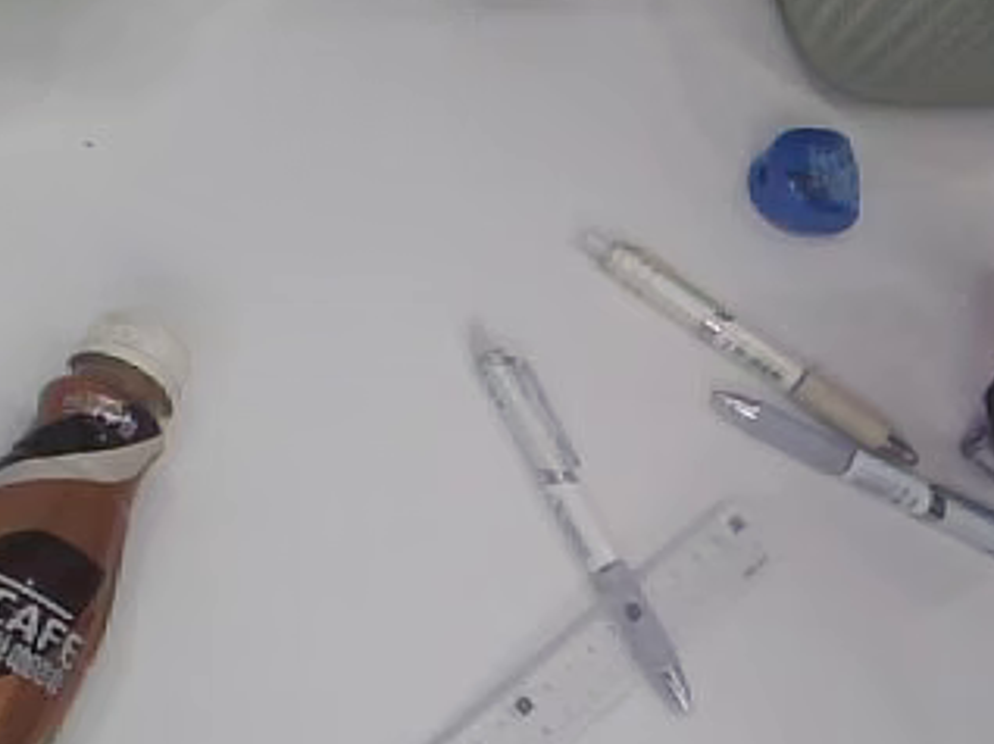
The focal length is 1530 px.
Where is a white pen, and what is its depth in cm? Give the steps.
Location: (636, 267)
Edges: (585, 234), (915, 462)
Size in pixels = √((915 - 585)² + (462 - 234)²) = 401 px
Actual size ≈ 14.7 cm
Depth = focal length · actual size / size in pixels = 1530 · 14.7 / 401 = 56.1 cm
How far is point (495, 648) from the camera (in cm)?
49.9
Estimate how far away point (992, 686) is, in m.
0.55
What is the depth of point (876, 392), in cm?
57.5
